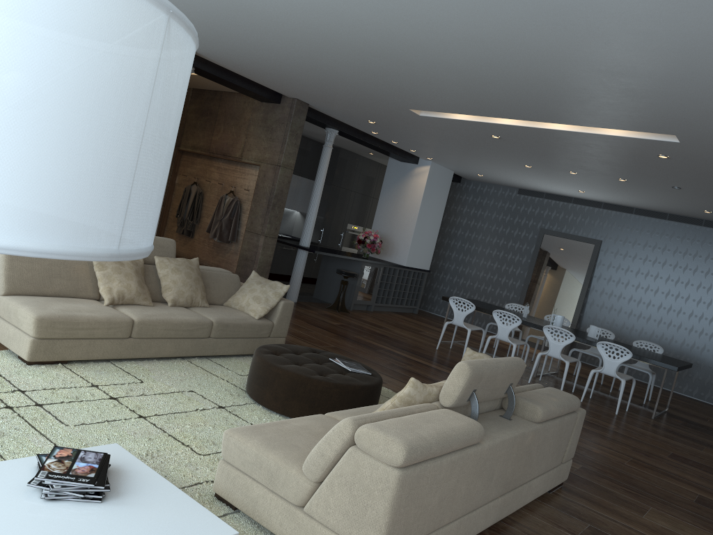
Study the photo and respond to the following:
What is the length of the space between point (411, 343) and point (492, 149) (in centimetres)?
303

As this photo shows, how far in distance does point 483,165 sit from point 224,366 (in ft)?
22.2

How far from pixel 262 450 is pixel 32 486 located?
0.95m

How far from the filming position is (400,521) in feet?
8.23

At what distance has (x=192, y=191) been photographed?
988 cm

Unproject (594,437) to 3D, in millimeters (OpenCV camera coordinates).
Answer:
(2373, 1692, 6162)

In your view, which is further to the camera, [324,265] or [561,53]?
[324,265]

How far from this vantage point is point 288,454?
2.85m

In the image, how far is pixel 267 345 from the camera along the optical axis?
5057 mm

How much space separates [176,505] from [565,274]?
10415mm

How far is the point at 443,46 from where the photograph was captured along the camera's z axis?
4812 mm

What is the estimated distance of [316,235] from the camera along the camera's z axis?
13.3m

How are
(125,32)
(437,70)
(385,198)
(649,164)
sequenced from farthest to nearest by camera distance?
1. (385,198)
2. (649,164)
3. (437,70)
4. (125,32)

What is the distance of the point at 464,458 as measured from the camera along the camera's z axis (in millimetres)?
2888

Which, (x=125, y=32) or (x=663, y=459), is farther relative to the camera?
(x=663, y=459)

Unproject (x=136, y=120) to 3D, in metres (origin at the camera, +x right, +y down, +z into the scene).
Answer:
(-0.30, -0.20, 0.84)

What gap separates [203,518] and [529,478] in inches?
83.2

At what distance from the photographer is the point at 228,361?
5566 millimetres

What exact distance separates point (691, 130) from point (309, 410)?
4108 millimetres

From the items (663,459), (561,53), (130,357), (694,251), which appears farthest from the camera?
(694,251)

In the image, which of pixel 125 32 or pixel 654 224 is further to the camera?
pixel 654 224

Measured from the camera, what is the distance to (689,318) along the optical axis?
10.6 metres

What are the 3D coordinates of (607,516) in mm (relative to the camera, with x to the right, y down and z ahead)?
(1677, 1663, 4126)
